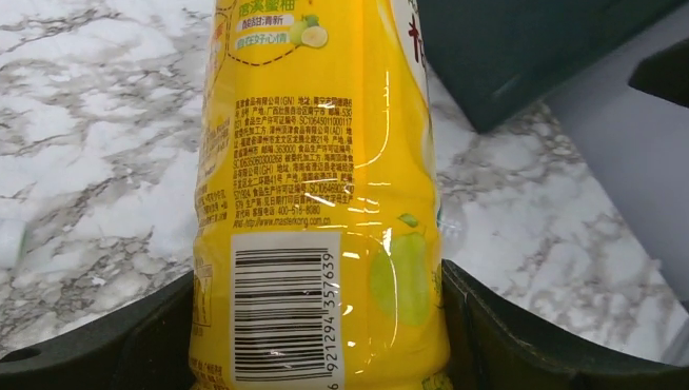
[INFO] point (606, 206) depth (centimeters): 66.4
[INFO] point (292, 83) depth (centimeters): 9.9
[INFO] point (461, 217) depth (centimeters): 52.8
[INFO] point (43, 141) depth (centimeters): 36.3
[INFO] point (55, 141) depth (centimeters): 36.7
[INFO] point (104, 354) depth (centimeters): 7.3
